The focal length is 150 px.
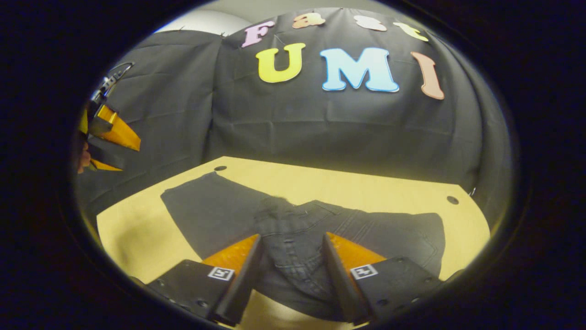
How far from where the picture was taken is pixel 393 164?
587 mm

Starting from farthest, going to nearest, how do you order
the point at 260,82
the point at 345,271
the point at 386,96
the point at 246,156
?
the point at 246,156
the point at 260,82
the point at 386,96
the point at 345,271

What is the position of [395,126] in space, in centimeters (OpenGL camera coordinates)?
(47.6, 27.0, -51.4)

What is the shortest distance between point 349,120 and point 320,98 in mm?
192

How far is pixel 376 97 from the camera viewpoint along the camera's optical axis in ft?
1.642

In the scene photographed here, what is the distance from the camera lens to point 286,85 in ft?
2.215

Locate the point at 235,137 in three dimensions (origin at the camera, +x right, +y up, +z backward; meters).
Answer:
(-0.384, 0.343, -0.996)

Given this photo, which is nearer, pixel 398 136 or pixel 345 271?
pixel 345 271

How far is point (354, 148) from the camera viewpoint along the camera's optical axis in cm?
65.8

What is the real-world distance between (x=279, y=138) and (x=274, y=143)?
5.2 centimetres

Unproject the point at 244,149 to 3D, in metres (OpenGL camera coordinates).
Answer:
(-0.308, 0.238, -0.995)

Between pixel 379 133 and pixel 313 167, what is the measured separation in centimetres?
39.6

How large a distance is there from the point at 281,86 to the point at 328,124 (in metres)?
0.365

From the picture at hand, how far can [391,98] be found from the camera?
18.23 inches

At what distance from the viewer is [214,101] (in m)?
0.967

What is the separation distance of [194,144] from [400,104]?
134.9 centimetres

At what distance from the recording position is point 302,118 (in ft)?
2.366

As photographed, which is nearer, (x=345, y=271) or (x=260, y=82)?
(x=345, y=271)

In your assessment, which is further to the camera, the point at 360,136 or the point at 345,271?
the point at 360,136

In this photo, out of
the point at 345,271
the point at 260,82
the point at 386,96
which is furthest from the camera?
the point at 260,82

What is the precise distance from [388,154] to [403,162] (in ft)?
0.302

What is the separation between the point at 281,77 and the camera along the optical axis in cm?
66.7

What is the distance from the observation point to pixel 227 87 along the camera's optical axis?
85.9cm
